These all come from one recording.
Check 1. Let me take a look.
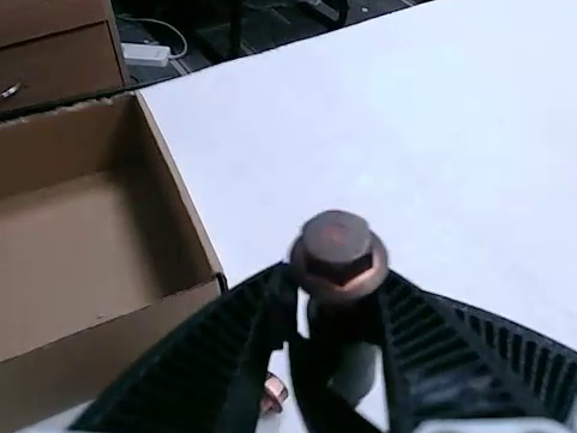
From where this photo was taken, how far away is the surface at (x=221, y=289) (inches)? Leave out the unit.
9.6
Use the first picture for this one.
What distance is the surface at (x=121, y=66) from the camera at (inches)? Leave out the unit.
46.5
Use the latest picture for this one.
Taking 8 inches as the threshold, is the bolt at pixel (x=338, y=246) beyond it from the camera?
Nope
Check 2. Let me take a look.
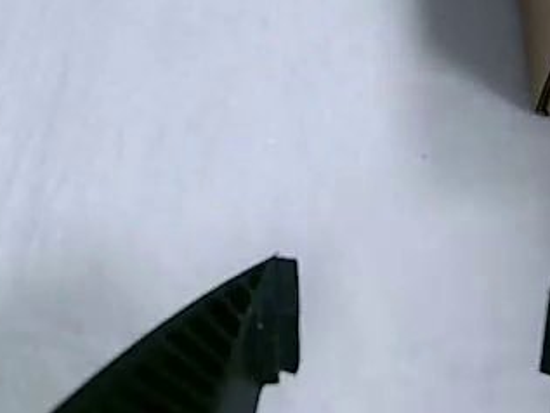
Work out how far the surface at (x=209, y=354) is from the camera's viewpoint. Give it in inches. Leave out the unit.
4.3
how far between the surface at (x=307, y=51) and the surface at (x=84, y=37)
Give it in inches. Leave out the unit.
2.6
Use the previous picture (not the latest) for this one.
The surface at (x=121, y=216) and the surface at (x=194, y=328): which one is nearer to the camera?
surface at (x=194, y=328)
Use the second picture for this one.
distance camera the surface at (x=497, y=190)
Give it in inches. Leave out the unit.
8.0
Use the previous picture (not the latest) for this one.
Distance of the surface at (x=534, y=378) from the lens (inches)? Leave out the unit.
4.1
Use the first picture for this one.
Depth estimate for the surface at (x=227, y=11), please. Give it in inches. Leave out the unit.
72.9
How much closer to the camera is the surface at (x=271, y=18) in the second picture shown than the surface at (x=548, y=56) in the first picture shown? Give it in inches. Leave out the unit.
8.9
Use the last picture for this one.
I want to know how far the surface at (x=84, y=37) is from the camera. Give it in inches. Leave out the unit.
9.3
